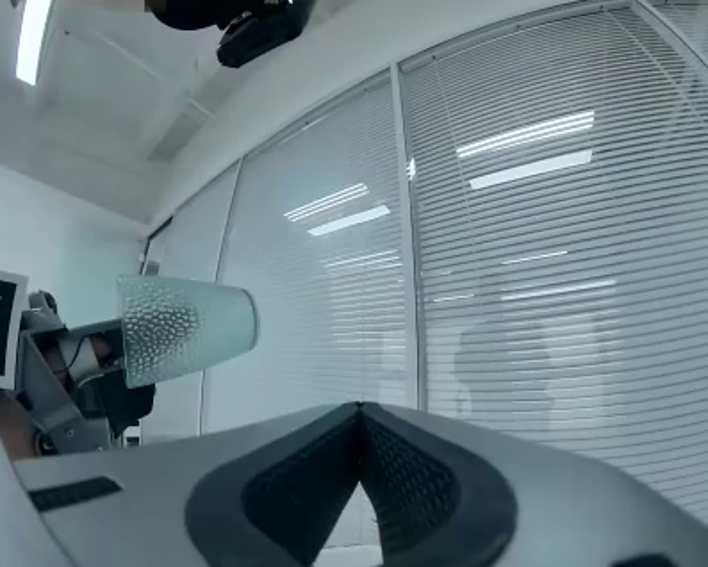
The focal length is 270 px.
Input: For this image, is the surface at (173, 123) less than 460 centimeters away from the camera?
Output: Yes
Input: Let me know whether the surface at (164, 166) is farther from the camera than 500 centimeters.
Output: No
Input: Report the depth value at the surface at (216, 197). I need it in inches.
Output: About 66 inches
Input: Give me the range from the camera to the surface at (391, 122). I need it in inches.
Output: About 36 inches
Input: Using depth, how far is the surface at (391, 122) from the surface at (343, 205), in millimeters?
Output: About 380 millimeters
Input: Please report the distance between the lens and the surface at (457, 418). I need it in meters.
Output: About 0.58 meters
